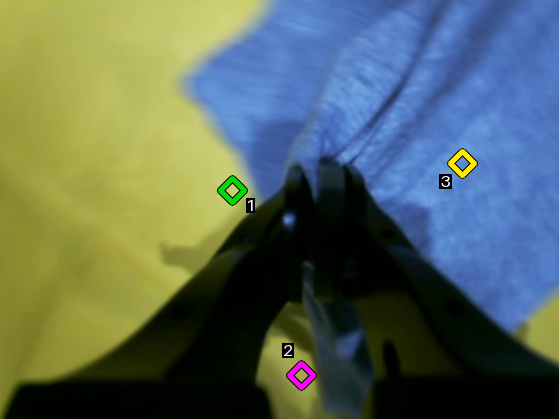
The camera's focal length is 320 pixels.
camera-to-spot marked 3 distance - 159 mm.
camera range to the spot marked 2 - 206 mm.
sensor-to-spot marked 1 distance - 216 mm.
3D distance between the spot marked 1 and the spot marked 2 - 131 mm.
